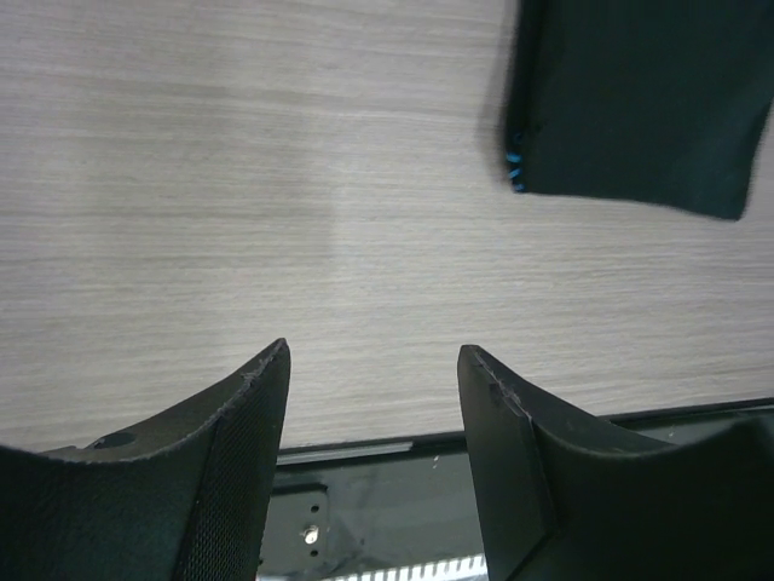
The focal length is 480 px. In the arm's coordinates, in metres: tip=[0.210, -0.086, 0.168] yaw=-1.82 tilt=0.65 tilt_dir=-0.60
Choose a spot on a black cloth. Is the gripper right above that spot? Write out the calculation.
Black cloth: pixel (641, 97)
Spot straight below the gripper: (315, 255)
Gap right in the picture ≈ 0.213 m
Gap up in the picture ≈ 0.099 m
Picture right, in the arm's axes = (cos(yaw), sin(yaw)) = (cos(-1.82), sin(-1.82)) = (-0.247, -0.969)
Picture up, in the arm's axes = (-sin(yaw), cos(yaw)) = (0.969, -0.247)
Move = gap right × picture right + gap up × picture up = 0.213 × (-0.247, -0.969) + 0.099 × (0.969, -0.247) = (0.043, -0.231) m
New position = tip + move = (0.210, -0.086) + (0.043, -0.231) = (0.253, -0.317) m
Length of the move = √(0.043² + (-0.231)²) = 0.235 m
Lined up (within 0.02 m)? 0.235 ≥ 0.02, so no
